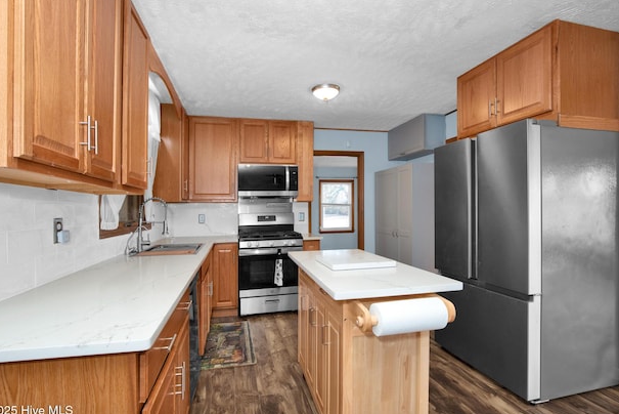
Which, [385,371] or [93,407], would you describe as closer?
[93,407]

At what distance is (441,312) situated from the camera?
134 cm

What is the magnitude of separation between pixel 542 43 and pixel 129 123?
2513 millimetres

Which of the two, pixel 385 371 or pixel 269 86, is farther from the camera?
pixel 269 86

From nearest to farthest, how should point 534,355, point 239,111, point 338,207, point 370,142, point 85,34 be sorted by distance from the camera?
point 85,34
point 534,355
point 239,111
point 370,142
point 338,207

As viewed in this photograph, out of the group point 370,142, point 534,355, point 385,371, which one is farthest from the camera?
point 370,142

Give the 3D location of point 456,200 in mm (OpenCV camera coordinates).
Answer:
(1160, -51, 2478)

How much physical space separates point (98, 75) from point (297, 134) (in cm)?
302

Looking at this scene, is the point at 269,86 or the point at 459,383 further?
the point at 269,86

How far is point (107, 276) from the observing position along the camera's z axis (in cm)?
162

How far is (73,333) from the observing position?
87cm

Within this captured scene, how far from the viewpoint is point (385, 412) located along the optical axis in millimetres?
1509

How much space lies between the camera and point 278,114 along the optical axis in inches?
151

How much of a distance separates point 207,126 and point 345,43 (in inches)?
89.8

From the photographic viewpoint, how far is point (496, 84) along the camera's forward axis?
2385mm

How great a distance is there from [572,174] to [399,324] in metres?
1.64

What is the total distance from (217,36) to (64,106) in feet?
4.70

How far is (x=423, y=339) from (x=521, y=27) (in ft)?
6.67

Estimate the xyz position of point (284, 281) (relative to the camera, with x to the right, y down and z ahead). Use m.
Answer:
(-0.29, 0.88, 3.68)

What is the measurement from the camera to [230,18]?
6.42 ft

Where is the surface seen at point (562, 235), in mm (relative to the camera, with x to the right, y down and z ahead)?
(1593, 178, 1985)

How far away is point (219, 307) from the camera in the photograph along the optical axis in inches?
143

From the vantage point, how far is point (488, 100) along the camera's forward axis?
8.04ft
